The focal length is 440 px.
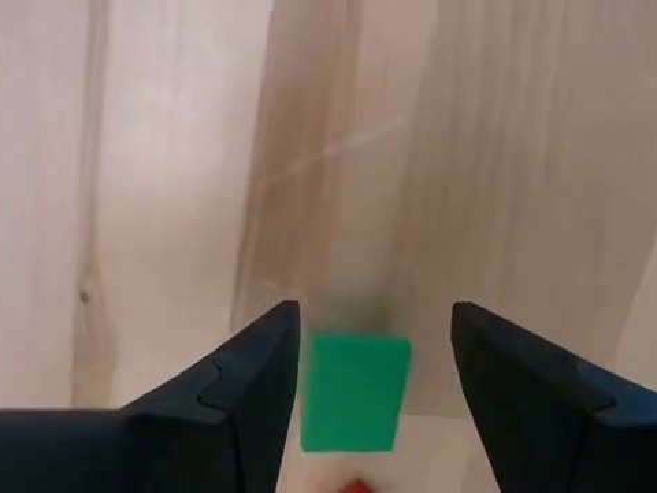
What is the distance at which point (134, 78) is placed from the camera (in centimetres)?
12.2

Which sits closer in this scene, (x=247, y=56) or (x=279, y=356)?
(x=279, y=356)

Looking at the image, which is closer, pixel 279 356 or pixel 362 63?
pixel 279 356

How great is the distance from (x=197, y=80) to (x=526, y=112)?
0.319 ft

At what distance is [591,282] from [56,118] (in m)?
0.175

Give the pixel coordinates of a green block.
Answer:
(356, 390)

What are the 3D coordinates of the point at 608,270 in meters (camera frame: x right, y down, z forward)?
(0.096, 0.008, 0.150)

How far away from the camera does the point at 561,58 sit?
131 millimetres

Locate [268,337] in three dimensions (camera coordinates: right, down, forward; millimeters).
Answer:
(-11, 17, 84)

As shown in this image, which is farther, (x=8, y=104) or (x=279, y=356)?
(x=8, y=104)

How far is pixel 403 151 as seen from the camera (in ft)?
0.438

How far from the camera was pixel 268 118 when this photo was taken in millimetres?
128

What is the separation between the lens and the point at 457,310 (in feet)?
0.337

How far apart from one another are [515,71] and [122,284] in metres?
0.134

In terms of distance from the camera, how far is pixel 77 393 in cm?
14.2

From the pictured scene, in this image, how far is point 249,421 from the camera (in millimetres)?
66

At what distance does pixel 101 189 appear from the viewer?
12.8 centimetres
